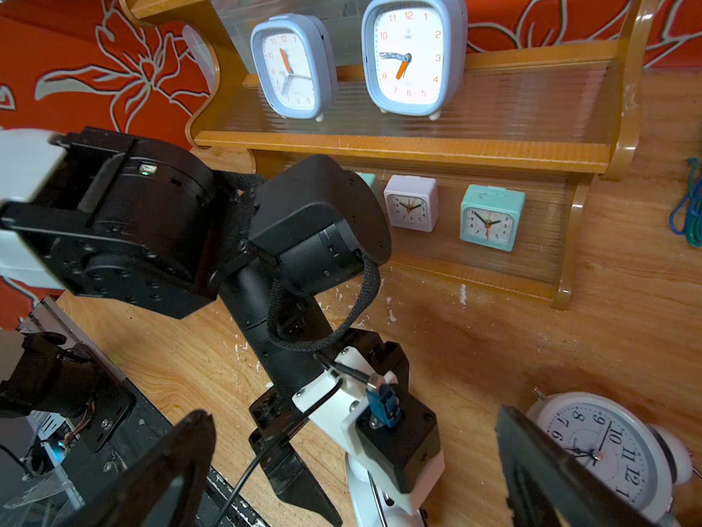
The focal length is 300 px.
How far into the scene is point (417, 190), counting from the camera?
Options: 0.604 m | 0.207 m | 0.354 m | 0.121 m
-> 0.354 m
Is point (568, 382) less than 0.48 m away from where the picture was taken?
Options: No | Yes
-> Yes
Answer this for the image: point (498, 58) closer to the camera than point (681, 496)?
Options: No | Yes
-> No
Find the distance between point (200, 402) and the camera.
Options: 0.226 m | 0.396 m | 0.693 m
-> 0.396 m
